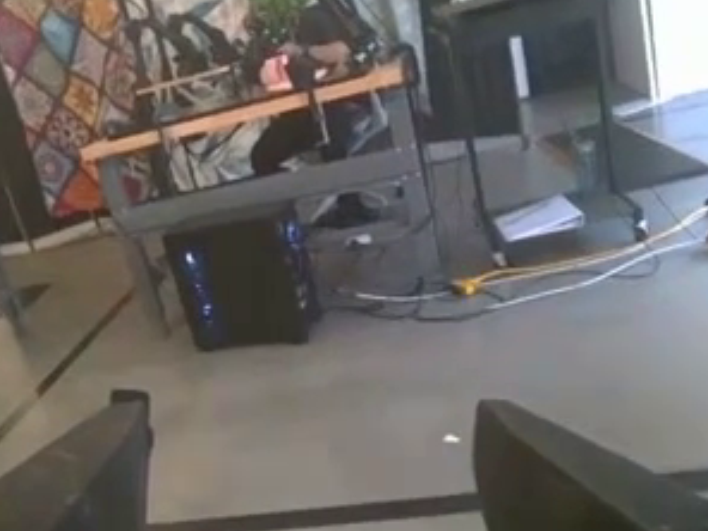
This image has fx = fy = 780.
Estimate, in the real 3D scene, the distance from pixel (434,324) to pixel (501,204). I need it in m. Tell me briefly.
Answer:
It comes to 0.87 metres.
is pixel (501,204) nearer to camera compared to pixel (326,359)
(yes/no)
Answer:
no
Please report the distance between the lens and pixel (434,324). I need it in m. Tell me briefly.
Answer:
That's 2.75 metres.
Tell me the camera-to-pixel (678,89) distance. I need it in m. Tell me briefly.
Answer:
4.59 metres.
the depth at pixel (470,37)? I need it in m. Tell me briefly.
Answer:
Estimated at 2.99 metres.
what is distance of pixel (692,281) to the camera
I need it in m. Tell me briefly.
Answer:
I'd estimate 2.62 metres.
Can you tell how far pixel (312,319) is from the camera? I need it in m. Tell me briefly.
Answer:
About 2.96 metres from the camera.
